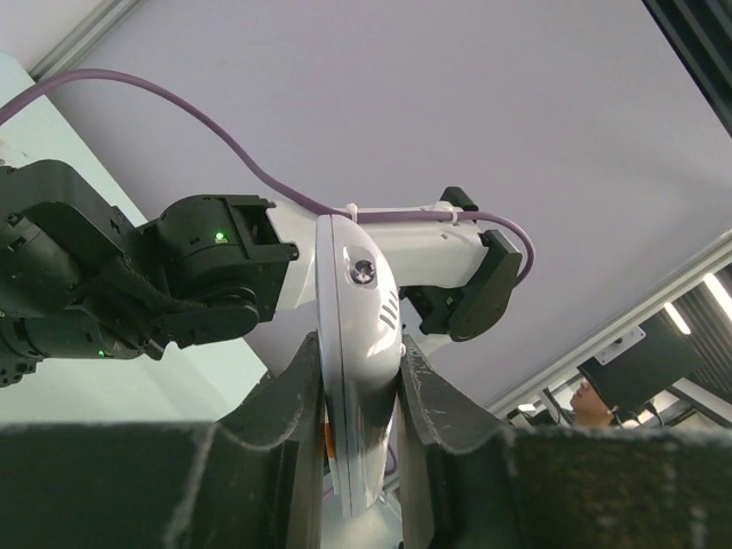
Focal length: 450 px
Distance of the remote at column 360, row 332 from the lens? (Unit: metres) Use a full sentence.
The remote at column 360, row 332 is at a depth of 0.104 metres.
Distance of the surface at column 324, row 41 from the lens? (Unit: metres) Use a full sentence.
The surface at column 324, row 41 is at a depth of 0.795 metres.
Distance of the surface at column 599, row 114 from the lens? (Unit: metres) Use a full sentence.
The surface at column 599, row 114 is at a depth of 0.777 metres.
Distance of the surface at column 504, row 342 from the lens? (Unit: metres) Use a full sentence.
The surface at column 504, row 342 is at a depth of 0.856 metres.
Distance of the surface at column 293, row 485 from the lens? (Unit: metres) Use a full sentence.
The surface at column 293, row 485 is at a depth of 0.070 metres.
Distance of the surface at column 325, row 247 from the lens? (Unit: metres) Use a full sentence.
The surface at column 325, row 247 is at a depth of 0.115 metres.
